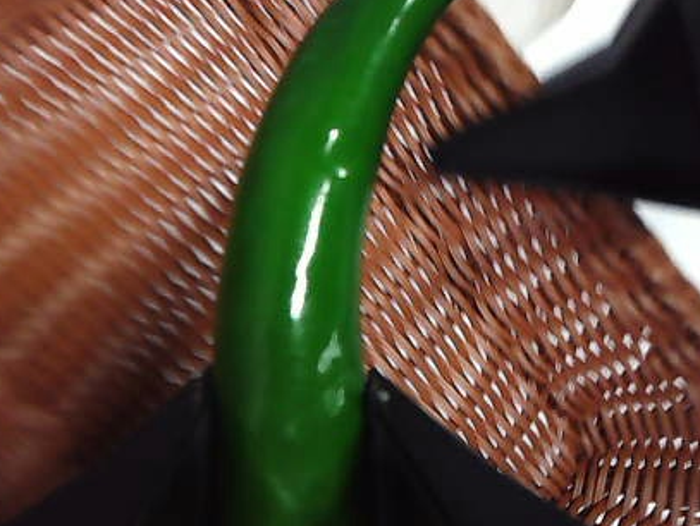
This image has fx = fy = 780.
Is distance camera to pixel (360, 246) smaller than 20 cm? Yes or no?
Yes
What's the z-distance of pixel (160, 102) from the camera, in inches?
Around 10.2 in
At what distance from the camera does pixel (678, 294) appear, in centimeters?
Around 26.2 cm
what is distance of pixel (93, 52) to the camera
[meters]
Around 0.253 m
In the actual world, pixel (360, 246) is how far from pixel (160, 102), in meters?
Around 0.161 m
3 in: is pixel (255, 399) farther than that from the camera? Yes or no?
Yes
